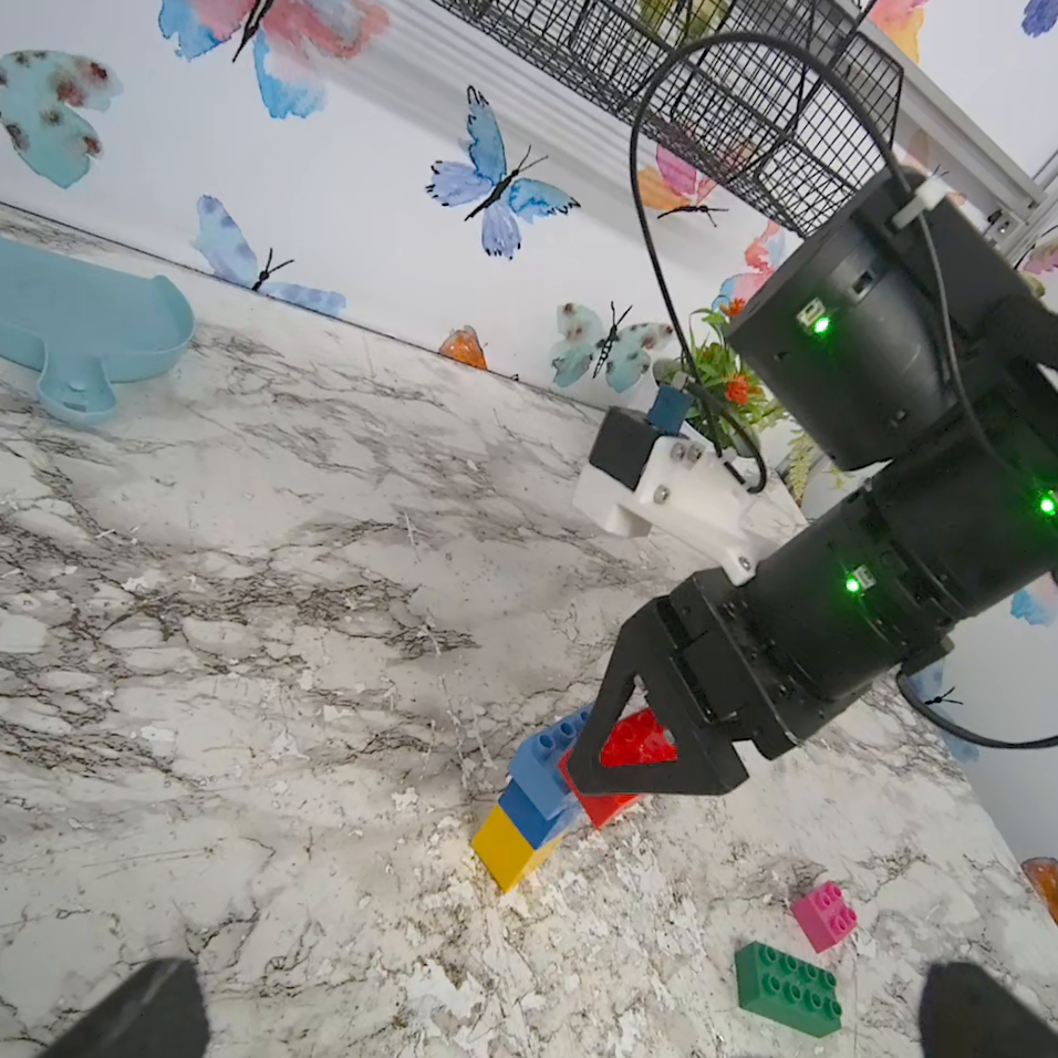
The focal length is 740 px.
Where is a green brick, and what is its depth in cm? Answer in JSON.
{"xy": [791, 991], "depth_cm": 43.9}
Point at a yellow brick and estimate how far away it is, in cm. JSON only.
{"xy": [511, 857], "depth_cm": 38.9}
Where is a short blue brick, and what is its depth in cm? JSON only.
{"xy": [540, 769], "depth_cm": 32.8}
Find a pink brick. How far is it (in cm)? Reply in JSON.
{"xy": [821, 912], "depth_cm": 49.5}
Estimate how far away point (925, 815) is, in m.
0.672
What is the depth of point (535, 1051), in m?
0.361
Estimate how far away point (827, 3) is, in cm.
59.8
